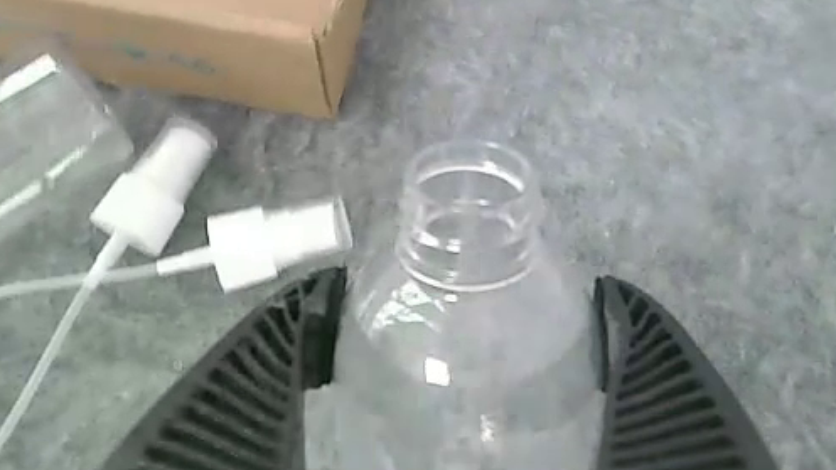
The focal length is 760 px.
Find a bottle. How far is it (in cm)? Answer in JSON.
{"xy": [466, 366], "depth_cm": 11.4}
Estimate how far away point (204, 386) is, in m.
0.099
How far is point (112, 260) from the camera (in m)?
0.243
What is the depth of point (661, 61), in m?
0.292
